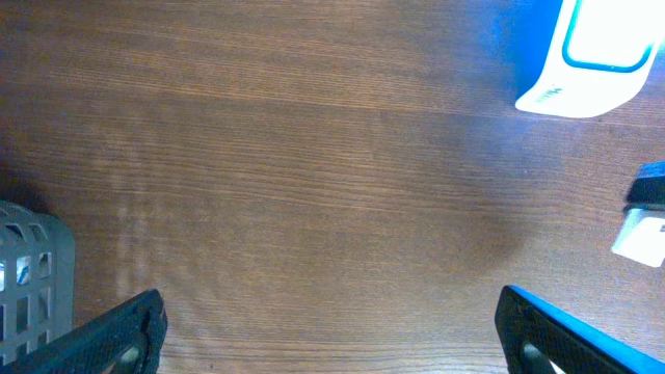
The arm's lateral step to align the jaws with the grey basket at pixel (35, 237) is 26 cm left.
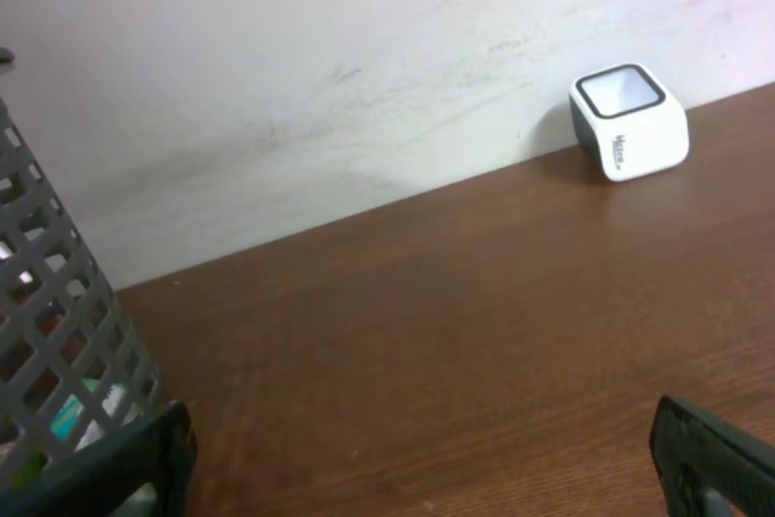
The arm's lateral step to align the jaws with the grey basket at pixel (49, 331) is 22 cm left.
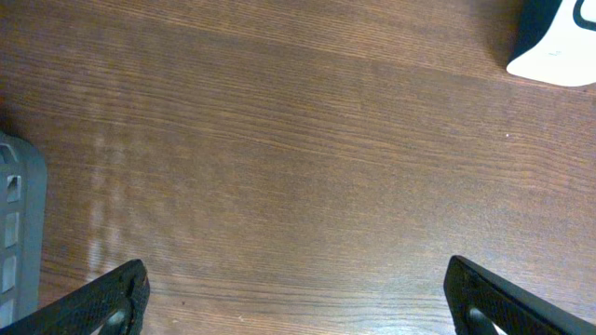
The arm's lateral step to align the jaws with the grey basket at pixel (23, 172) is 24 cm left.
